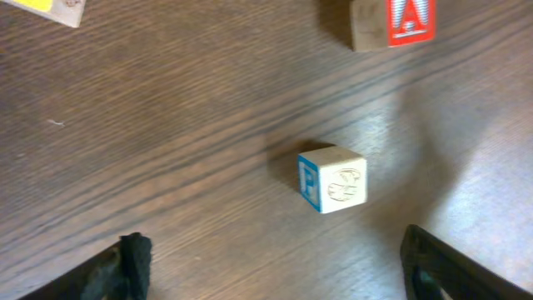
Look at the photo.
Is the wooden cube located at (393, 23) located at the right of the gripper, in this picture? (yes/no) yes
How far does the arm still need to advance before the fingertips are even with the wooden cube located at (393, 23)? 0.086m
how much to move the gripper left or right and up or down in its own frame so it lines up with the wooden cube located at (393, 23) right 0.067m, up 0.070m
